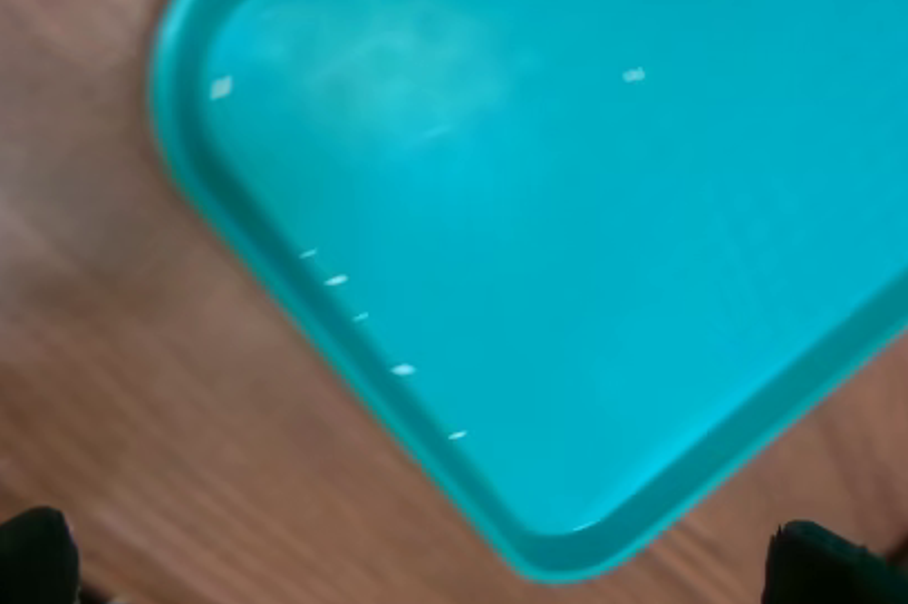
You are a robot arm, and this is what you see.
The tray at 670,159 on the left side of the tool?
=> no
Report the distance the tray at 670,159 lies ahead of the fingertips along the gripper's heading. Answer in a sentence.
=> I'd say 20.3 centimetres.
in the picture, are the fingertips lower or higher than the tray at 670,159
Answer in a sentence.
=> In the picture, the fingertips appear lower than the tray at 670,159.
